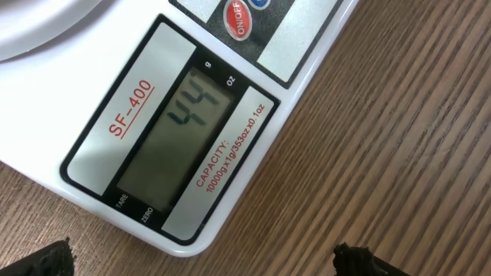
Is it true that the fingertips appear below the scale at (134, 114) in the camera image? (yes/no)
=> Yes.
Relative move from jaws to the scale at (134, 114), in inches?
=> 1.1 inches to the left, then 1.6 inches up, then 1.1 inches forward.
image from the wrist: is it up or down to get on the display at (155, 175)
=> Up.
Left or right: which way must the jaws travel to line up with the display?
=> Left.
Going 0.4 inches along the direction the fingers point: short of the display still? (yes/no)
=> Yes.
